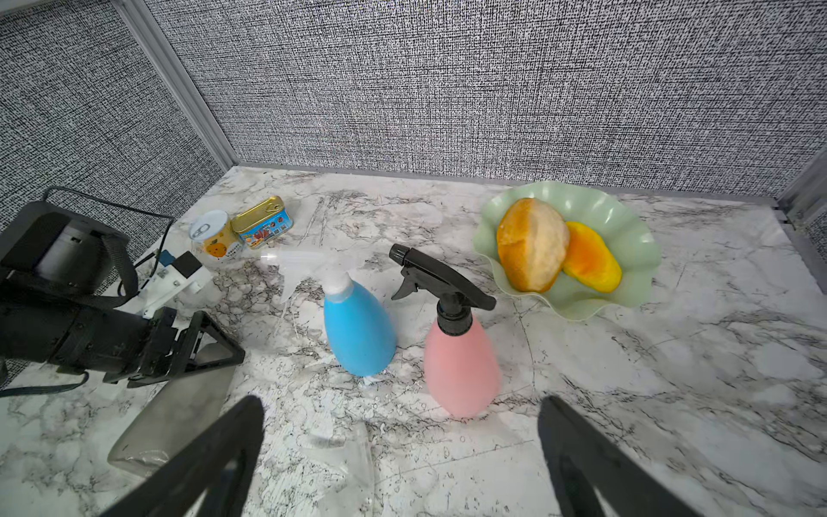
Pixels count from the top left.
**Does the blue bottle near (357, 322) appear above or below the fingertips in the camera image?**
above

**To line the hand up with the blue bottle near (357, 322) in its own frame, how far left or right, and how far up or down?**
left 5.3 centimeters; down 12.0 centimeters

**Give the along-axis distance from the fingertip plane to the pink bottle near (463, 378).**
approx. 14.1 centimeters

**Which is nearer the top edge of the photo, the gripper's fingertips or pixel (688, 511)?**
the gripper's fingertips

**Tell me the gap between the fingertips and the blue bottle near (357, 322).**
approx. 23.1 centimeters

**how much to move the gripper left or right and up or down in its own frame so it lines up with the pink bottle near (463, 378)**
right 5.8 centimeters; down 14.4 centimeters

